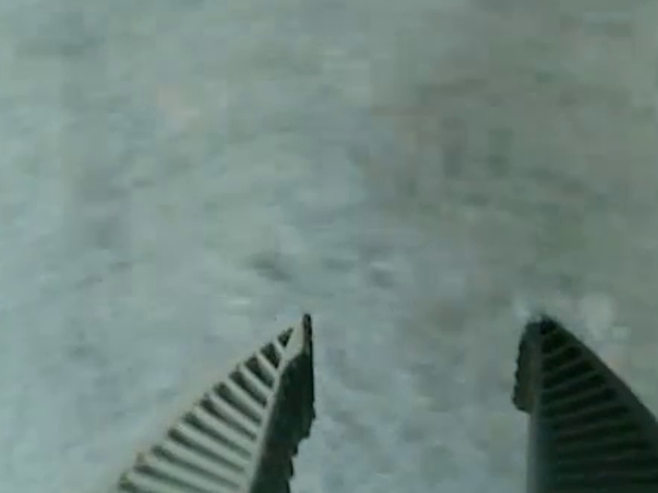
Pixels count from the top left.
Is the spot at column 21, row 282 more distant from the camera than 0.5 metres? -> No.
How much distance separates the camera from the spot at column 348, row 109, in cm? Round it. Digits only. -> 25
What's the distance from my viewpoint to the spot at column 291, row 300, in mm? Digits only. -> 250
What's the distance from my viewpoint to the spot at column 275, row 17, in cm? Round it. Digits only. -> 26
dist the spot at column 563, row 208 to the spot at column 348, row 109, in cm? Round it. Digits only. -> 9
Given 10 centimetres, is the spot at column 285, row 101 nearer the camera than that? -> No.
